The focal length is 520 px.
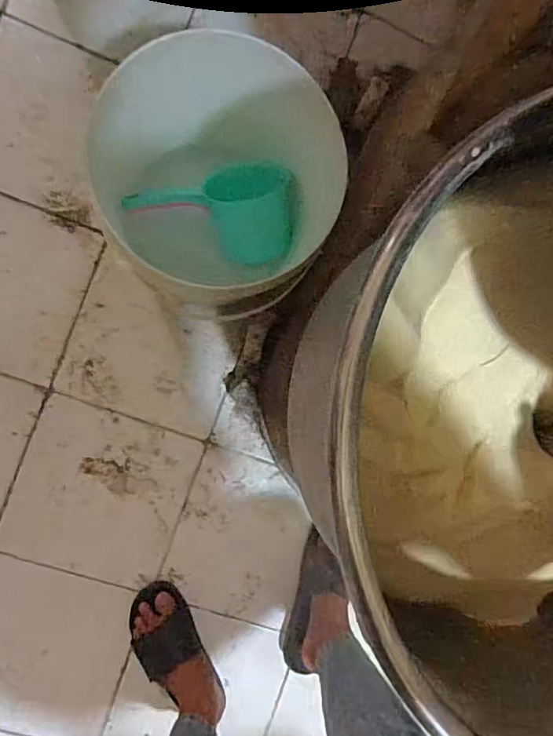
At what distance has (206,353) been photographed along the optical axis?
37.25 inches

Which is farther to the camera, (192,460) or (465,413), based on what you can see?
(192,460)

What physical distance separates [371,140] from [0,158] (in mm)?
639

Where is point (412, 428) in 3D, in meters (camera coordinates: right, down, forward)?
(0.121, 0.054, 0.462)

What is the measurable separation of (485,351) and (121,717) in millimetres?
955

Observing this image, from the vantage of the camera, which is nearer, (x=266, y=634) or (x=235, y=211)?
(x=235, y=211)

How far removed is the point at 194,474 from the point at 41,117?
66.7cm

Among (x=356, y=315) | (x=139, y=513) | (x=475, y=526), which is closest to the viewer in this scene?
(x=356, y=315)

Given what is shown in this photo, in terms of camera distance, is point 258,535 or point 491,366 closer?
point 491,366

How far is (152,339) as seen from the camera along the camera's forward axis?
3.025 ft

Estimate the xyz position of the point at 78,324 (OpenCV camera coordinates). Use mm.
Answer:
(-348, -76, 906)

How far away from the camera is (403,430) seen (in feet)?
1.526

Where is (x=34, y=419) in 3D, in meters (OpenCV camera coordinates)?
(-0.420, 0.089, 0.898)

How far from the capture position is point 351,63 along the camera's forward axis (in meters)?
0.924

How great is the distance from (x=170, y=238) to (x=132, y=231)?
6.4 centimetres

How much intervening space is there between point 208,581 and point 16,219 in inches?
28.76

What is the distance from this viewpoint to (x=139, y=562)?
0.953 metres

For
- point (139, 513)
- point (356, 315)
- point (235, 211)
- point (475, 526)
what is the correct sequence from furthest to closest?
point (139, 513) → point (235, 211) → point (475, 526) → point (356, 315)

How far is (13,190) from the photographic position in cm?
86.9

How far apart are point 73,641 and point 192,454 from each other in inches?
16.20

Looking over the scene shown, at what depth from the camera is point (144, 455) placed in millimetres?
934

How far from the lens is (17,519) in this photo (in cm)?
90.2

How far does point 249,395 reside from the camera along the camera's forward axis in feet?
2.999
